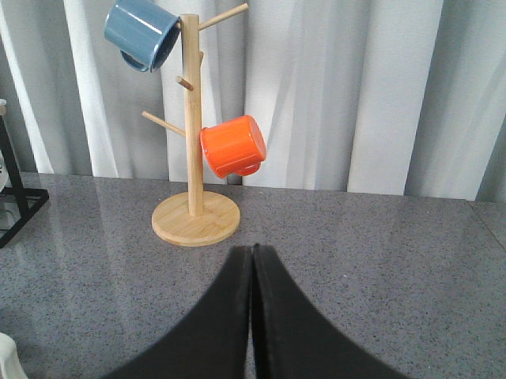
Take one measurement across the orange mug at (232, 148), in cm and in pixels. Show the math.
Physical size ≈ 8.4 cm
Opposite edges: (206, 157), (263, 139)
Apparent size = √((263 - 206)² + (157 - 139)²) = 60 px
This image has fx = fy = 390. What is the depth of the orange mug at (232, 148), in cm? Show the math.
Depth = focal length × physical size / apparent size = 390 × 8.4 / 60 = 54.6 cm
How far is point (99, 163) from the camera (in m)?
0.688
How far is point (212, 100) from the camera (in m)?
0.612
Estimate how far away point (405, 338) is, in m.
0.420
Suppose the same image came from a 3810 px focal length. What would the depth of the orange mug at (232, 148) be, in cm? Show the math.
Depth = focal length × physical size / apparent size = 3810 × 8.4 / 60 = 533.4 cm
